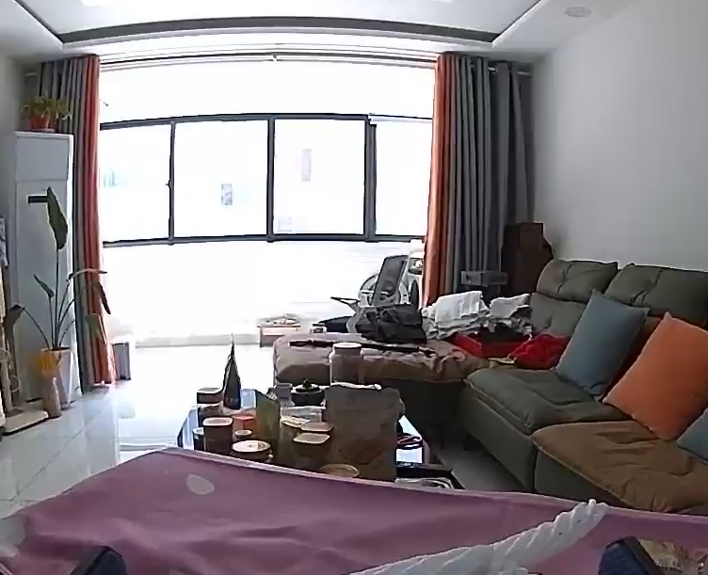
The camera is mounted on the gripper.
What distance separates point (345,329) from the camera?
(A) 1.86 meters (B) 3.60 meters (C) 6.97 meters
(B) 3.60 meters
Which of these two is further from the camera: point (648,492), point (696,7)?
(A) point (648,492) (B) point (696,7)
(B) point (696,7)
I'd like the distance from the camera to point (145,471).
(A) 0.70 meters (B) 0.47 meters
(B) 0.47 meters
